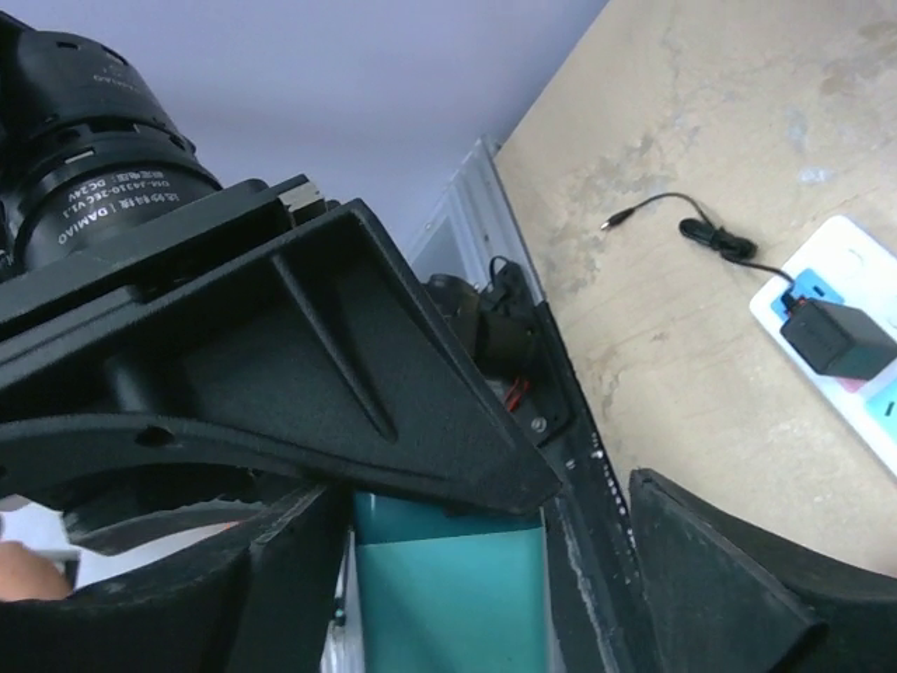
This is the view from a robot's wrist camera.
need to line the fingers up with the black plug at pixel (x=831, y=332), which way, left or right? Right.
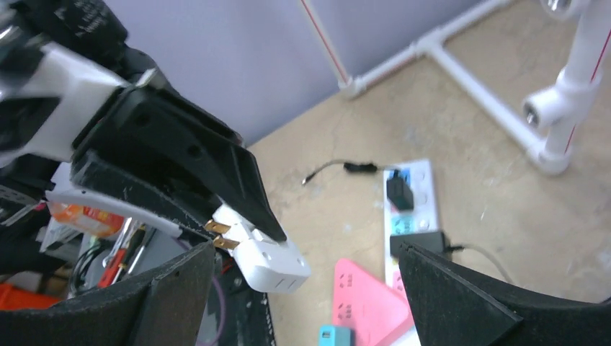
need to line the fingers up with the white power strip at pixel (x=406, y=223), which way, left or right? Right.
